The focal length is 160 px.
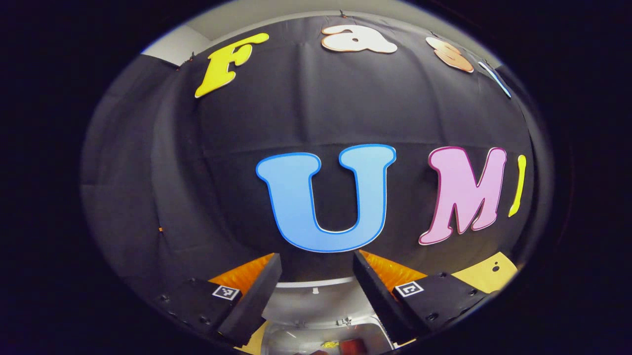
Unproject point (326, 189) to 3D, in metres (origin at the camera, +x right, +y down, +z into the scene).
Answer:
(0.024, 0.023, 0.389)

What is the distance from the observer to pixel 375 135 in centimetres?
35.3

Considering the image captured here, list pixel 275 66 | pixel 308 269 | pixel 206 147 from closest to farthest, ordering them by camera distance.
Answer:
pixel 275 66, pixel 206 147, pixel 308 269

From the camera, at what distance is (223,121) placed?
1.274 ft

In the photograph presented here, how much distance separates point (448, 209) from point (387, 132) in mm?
303

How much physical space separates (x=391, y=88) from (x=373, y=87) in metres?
0.054

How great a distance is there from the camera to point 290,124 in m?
0.371

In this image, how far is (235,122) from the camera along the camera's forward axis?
1.267 ft

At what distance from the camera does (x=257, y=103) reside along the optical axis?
37.2 centimetres

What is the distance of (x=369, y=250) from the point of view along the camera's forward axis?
1.335 feet

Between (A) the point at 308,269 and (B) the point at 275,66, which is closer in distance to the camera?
(B) the point at 275,66

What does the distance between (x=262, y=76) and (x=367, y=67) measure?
1.011 ft

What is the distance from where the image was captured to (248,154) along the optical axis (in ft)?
1.305

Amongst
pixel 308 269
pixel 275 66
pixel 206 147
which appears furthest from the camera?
pixel 308 269

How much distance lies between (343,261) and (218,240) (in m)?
0.462

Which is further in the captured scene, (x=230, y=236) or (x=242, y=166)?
(x=230, y=236)

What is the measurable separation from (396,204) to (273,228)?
35.3 centimetres

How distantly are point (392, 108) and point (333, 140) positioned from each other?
19.1 cm

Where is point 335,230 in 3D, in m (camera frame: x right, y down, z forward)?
(0.051, 0.150, 0.404)

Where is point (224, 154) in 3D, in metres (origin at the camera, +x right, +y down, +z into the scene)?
(-0.271, -0.092, 0.407)

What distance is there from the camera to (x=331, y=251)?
1.369 ft

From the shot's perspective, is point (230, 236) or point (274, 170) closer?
point (274, 170)

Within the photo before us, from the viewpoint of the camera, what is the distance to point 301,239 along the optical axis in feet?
1.368
